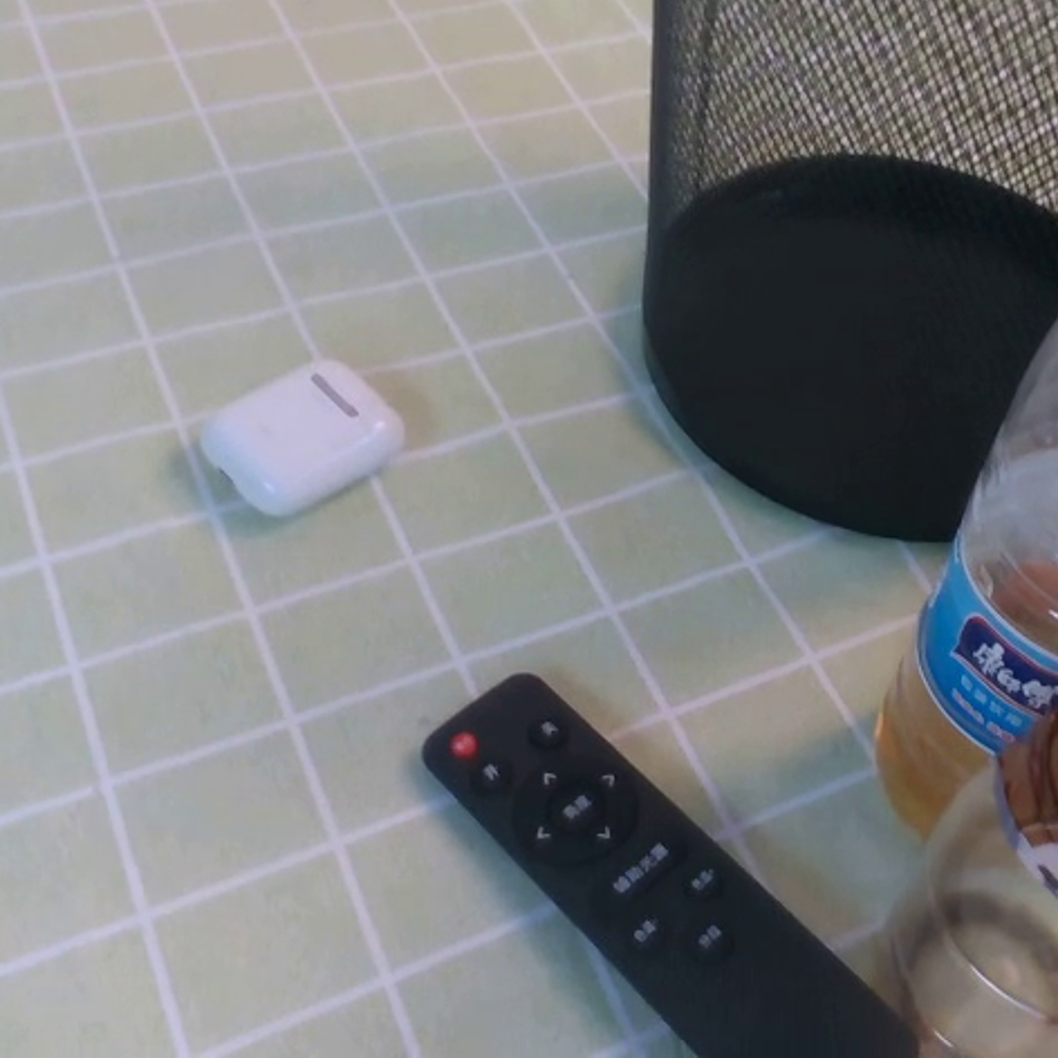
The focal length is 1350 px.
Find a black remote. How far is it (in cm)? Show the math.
Pixel: (704, 944)
Edges: (610, 962), (719, 846)
Span in the image = √((719 - 610)² + (962 - 846)²) = 159 px
Actual span ≈ 3.9 cm
Depth = focal length × actual span / span in the image = 1350 × 3.9 / 159 = 33.1 cm
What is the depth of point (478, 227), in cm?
50.7
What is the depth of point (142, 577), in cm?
39.6
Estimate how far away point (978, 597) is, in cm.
29.3
